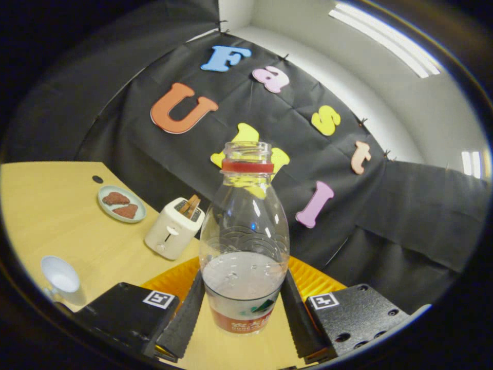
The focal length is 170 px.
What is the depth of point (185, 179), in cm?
78.1
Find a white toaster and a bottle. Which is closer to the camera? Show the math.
White toaster: at (174, 229), depth ≈ 42.9 cm
Bottle: at (245, 230), depth ≈ 8.7 cm
Compare the depths: 8.7 < 42.9
Closer: bottle
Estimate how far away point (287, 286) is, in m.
0.090
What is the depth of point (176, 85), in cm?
72.3
